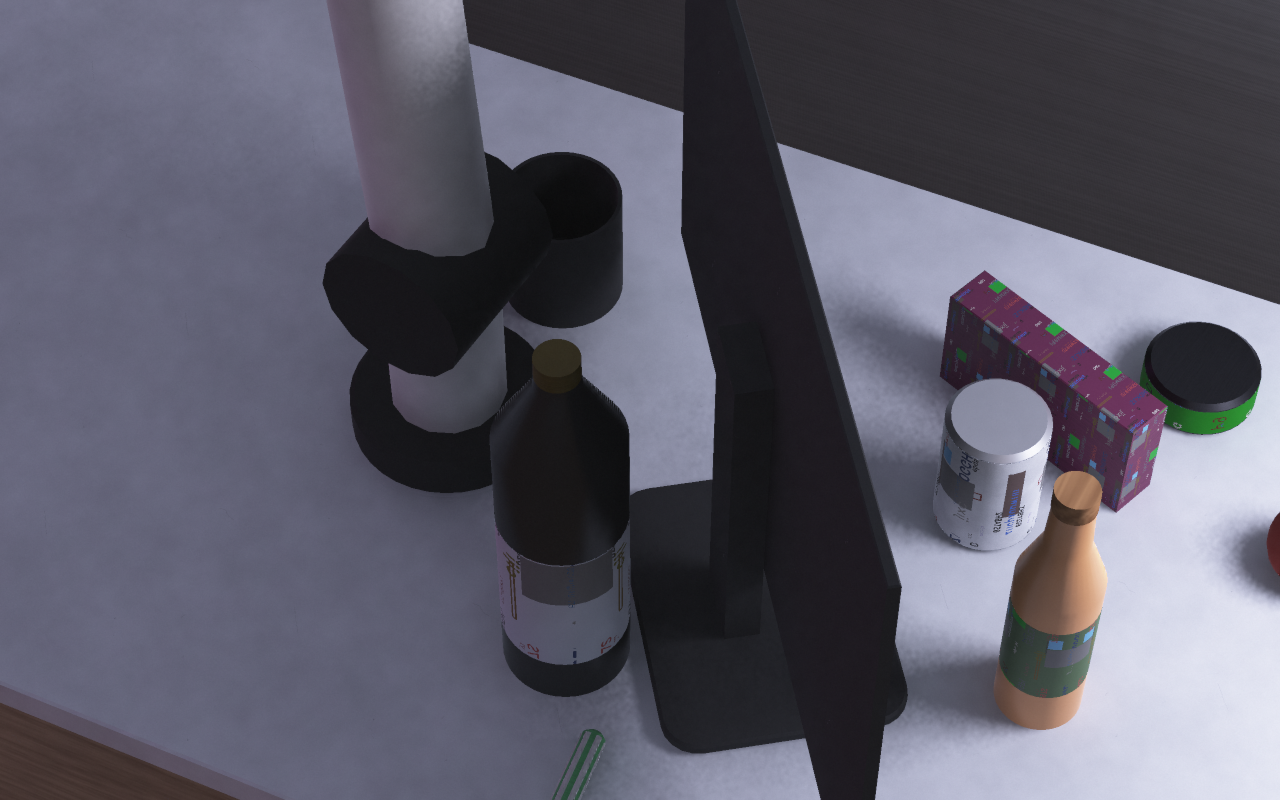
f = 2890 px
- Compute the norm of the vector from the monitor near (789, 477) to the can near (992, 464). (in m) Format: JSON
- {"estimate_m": 0.24}
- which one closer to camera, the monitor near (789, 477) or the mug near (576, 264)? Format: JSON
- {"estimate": "monitor"}
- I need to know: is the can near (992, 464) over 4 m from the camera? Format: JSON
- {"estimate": false}
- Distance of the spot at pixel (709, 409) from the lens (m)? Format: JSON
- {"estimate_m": 2.12}
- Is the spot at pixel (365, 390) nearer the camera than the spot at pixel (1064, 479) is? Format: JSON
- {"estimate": false}
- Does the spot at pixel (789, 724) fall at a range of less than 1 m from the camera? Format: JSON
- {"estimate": false}
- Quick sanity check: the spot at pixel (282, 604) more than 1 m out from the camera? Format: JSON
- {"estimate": true}
